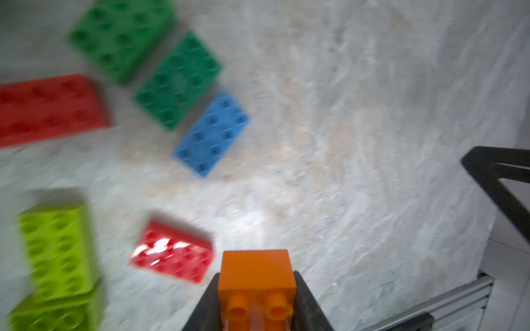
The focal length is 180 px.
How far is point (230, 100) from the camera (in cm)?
15.0
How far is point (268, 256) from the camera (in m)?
0.082
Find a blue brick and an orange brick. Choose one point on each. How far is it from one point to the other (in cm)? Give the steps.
Blue brick: pixel (212, 133), depth ~ 14.8 cm
Orange brick: pixel (257, 269), depth ~ 7.7 cm
Offset across the image ~ 7.6 cm
Depth offset = 14.8 - 7.7 = 7.1 cm
Total distance = sqrt(offset across the image**2 + depth offset**2) = sqrt(7.6**2 + 7.1**2) = 10.4 cm
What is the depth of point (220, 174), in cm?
17.1
